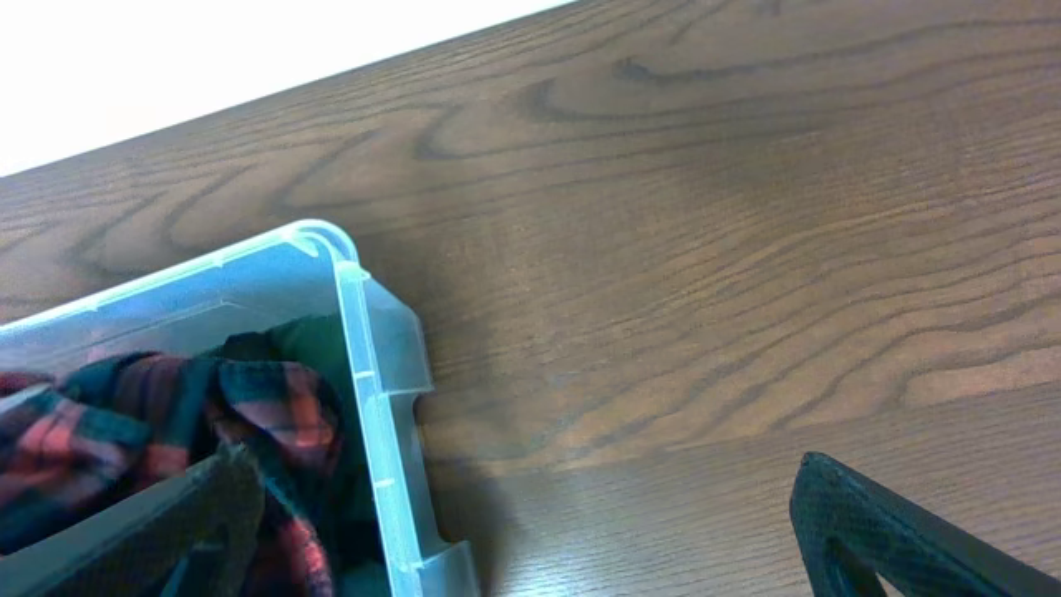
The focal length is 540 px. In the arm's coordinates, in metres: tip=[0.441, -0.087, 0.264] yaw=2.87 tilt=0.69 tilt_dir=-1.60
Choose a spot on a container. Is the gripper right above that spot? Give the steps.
Container: at (392, 448)
Going straight down, the gripper lands at: (608, 446)
Gap right in the image: about -0.098 m
Gap up in the image: about 0.001 m
Image right, in the arm's axes = (cos(yaw), sin(yaw)) = (cos(2.87), sin(2.87)) = (-0.963, 0.268)
Image up, in the arm's axes = (-sin(yaw), cos(yaw)) = (-0.268, -0.963)
Move = gap right * image right + gap up * image up = -0.098 * (-0.963, 0.268) + 0.001 * (-0.268, -0.963) = (0.094, -0.027) m
Goal = tip + move = (0.441, -0.087) + (0.094, -0.027) = (0.535, -0.114) m
Length of the move = sqrt(0.094^2 + (-0.027)^2) = 0.098 m
Lined up (within 0.02 m)? 0.098 >= 0.02, so no
